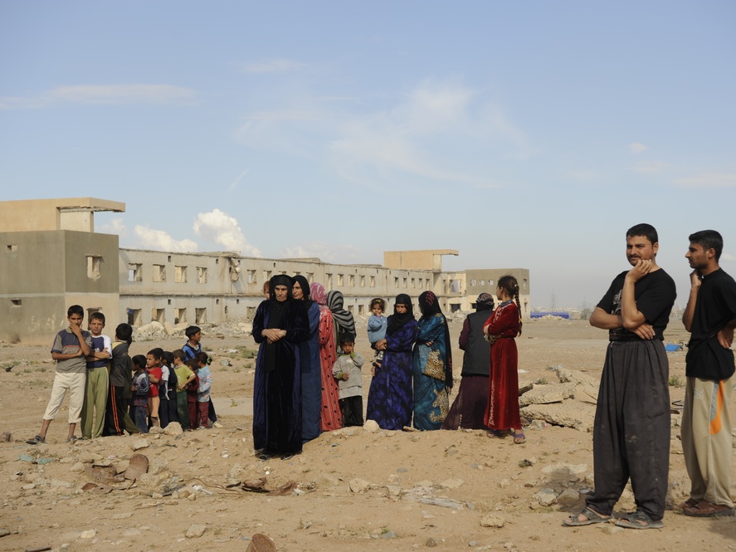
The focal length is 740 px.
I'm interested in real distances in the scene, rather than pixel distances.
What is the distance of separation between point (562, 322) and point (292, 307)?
177 ft

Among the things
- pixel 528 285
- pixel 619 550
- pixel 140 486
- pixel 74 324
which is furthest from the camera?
pixel 528 285

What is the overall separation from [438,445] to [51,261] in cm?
2662

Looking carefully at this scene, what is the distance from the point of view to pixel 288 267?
46.9 metres

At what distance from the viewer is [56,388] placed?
27.3 feet

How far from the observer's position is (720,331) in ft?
15.7

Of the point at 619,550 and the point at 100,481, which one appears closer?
the point at 619,550

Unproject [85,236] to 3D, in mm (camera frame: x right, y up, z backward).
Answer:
(-11897, 1678, -31500)

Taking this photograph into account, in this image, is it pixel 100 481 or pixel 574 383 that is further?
pixel 574 383

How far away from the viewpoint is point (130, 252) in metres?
35.3

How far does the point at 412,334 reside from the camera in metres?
8.42

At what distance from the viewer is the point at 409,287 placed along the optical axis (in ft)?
204

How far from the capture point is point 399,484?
21.2 ft

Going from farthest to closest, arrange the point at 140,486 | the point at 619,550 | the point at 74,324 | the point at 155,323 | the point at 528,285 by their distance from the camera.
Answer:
1. the point at 528,285
2. the point at 155,323
3. the point at 74,324
4. the point at 140,486
5. the point at 619,550

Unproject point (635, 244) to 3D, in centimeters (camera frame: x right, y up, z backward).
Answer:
(166, 20, -459)

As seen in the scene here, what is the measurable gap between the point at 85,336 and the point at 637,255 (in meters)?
6.31

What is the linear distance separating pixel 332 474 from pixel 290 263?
40447 millimetres

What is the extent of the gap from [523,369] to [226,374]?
302 inches

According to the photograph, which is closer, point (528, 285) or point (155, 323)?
point (155, 323)

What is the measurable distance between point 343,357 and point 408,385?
81cm

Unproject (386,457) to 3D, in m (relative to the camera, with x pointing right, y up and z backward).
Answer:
(0.17, -1.73, -7.05)

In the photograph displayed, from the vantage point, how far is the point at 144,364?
360 inches

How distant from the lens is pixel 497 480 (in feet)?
20.7
